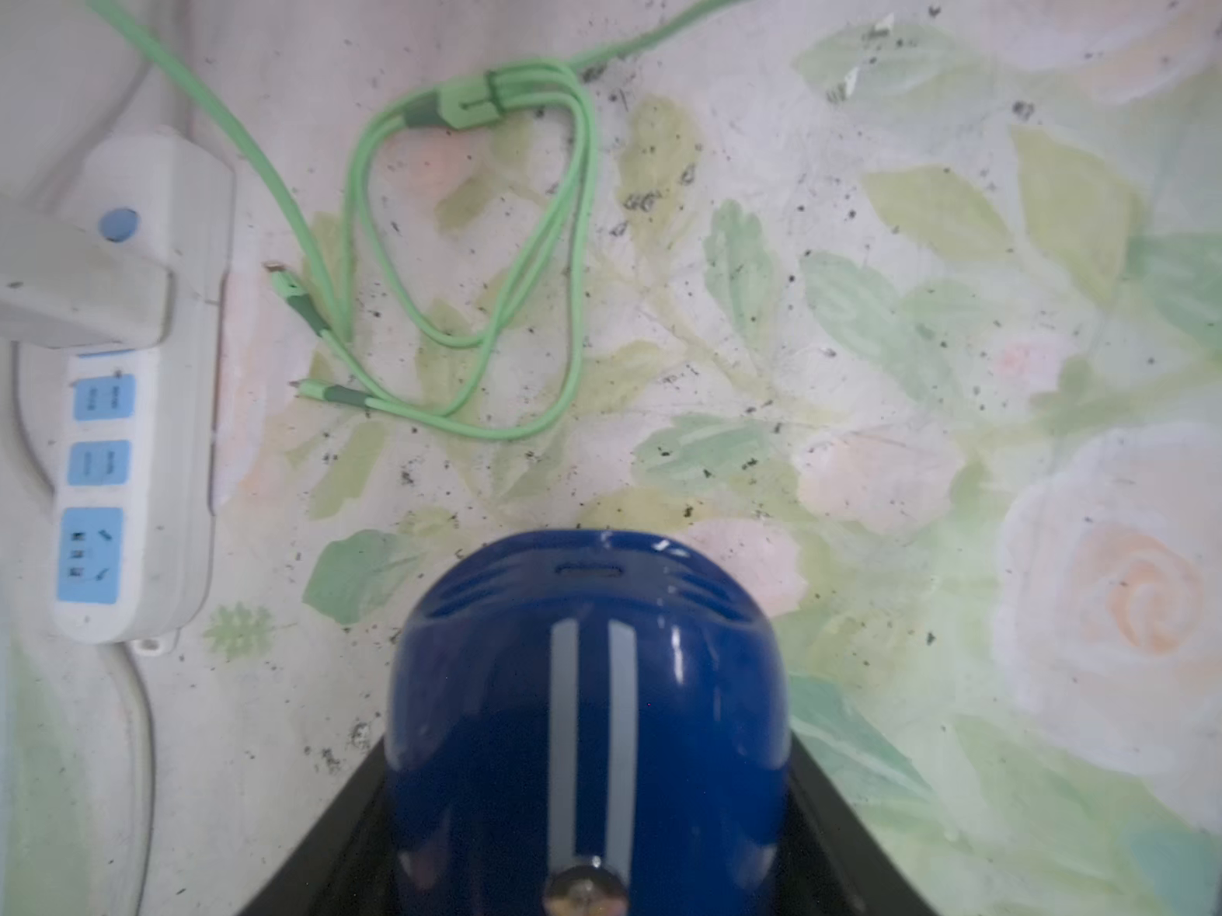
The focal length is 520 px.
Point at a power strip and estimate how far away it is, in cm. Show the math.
Location: (154, 192)
Opposite edges: (120, 640), (150, 134)
Apparent span = √((150 − 120)² + (640 − 134)²) = 507 px
Physical span ≈ 18.7 cm
Distance = focal length × physical span / apparent span = 520 × 18.7 / 507 = 19.2 cm
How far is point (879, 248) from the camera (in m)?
0.160
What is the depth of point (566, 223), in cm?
18.9
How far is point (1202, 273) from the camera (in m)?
0.139
